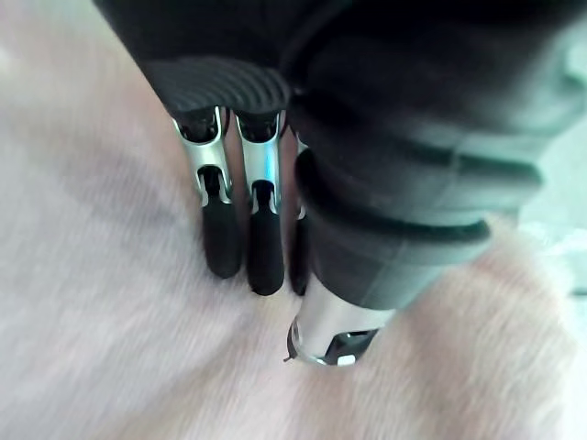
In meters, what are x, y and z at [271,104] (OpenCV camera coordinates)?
(-0.009, -0.035, 0.079)

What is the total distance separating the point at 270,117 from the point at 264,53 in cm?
4.7

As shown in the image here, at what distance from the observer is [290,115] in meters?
0.072

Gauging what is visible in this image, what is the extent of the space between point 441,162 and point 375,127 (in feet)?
0.046

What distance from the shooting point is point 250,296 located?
5.74 inches

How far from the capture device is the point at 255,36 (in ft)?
0.188

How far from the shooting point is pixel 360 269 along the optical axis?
71mm

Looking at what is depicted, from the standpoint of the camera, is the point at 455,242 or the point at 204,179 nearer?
the point at 455,242

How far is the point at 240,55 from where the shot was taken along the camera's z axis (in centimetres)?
6.6

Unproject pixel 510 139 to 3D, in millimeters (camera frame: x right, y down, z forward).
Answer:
(37, -16, 50)

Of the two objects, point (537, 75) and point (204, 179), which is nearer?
point (537, 75)

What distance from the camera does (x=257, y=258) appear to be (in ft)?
0.460

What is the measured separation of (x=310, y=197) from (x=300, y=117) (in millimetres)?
19

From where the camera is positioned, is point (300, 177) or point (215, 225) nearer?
point (300, 177)

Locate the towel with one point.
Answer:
(111, 320)

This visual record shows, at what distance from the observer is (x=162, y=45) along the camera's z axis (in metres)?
0.066

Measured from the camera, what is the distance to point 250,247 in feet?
0.467

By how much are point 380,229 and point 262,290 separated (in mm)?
92
